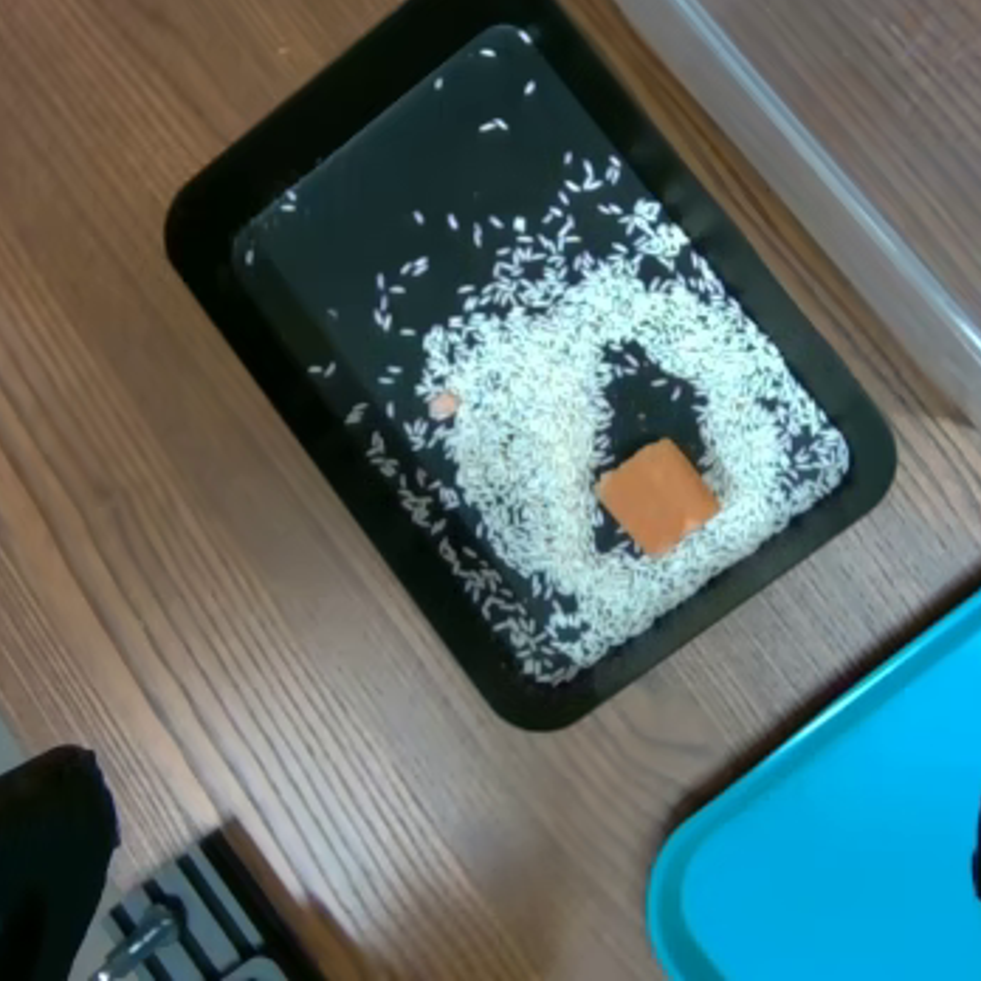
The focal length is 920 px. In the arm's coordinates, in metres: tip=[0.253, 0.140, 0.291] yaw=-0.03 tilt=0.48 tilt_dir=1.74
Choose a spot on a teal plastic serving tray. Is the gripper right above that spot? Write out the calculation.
Teal plastic serving tray: pixel (810, 880)
Spot straight below the gripper: (615, 566)
Error right in the picture ≈ 0.082 m
Error up in the picture ≈ -0.130 m
Picture right, in the arm's axes = (cos(yaw), sin(yaw)) = (cos(-0.03), sin(-0.03)) = (1.000, -0.030)
Picture up, in the arm's axes = (-sin(yaw), cos(yaw)) = (0.030, 1.000)
Move = error right × picture right + error up × picture up = 0.082 × (1.000, -0.030) + (-0.130) × (0.030, 1.000) = (0.078, -0.132) m
Target = tip + move = (0.253, 0.140) + (0.078, -0.132) = (0.331, 0.008) m
Length of the move = √(0.078² + (-0.132)²) = 0.153 m
Lined up (within 0.02 m)? 0.153 ≥ 0.02, so no
